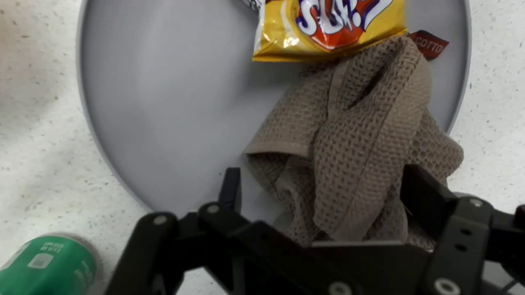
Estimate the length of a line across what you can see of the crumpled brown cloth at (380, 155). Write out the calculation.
Real span ≈ 12.5 cm
Edges: (277, 199), (441, 130)
Apparent span = √((441 − 277)² + (199 − 130)²) = 178 px
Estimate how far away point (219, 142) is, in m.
0.221
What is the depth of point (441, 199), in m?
0.123
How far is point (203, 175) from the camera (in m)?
0.227
